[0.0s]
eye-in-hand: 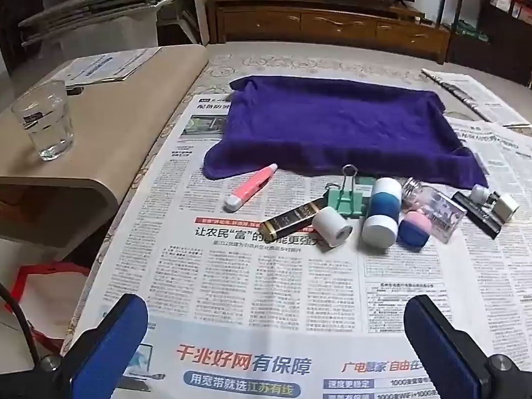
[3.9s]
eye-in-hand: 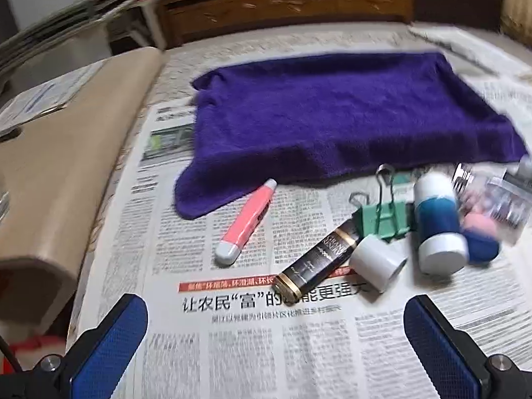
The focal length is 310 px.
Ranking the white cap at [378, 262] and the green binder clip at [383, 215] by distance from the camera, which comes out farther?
the green binder clip
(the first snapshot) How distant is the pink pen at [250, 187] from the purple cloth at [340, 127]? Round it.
19 centimetres
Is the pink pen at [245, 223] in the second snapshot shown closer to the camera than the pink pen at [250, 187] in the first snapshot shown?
yes
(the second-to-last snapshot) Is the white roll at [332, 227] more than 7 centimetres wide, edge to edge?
no
